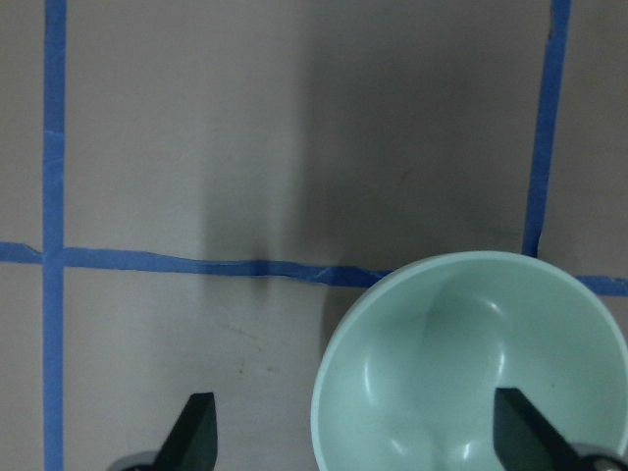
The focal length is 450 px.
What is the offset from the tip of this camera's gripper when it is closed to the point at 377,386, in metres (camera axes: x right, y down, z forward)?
(0.018, 0.018, 0.069)

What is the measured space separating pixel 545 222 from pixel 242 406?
7.17 inches

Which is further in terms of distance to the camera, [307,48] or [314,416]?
[307,48]

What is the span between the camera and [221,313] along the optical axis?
23.0 centimetres

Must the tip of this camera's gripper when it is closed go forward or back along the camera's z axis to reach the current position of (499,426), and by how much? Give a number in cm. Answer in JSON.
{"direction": "back", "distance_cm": 2.0}

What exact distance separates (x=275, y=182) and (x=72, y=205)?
99 millimetres

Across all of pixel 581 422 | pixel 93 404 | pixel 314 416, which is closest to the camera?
pixel 314 416

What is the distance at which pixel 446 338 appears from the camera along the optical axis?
23.1cm

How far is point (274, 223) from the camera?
22.5 cm

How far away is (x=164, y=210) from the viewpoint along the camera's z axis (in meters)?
0.222

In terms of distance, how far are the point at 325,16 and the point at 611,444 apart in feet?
0.758

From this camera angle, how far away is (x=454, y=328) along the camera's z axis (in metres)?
0.230

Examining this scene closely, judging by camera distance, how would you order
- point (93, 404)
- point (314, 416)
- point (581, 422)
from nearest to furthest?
point (314, 416)
point (581, 422)
point (93, 404)

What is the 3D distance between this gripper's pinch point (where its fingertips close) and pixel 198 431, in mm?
57

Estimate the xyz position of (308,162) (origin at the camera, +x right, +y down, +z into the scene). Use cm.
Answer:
(-0.4, -3.7, 22.1)

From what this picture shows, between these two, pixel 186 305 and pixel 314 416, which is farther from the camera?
pixel 186 305

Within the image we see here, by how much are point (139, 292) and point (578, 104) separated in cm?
23.7

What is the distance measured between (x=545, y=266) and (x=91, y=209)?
0.675 ft

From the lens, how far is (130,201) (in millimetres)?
221

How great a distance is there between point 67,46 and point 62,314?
0.129m

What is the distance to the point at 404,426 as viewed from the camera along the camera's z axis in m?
0.234

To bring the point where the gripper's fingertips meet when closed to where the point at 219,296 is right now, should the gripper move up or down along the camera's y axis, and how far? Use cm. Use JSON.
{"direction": "up", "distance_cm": 2.8}

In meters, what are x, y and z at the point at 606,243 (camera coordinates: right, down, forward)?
(0.150, 0.003, 0.235)

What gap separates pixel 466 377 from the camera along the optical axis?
0.773 ft

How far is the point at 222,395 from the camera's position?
236mm

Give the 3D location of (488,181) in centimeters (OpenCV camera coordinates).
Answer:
(8.5, -2.8, 22.7)
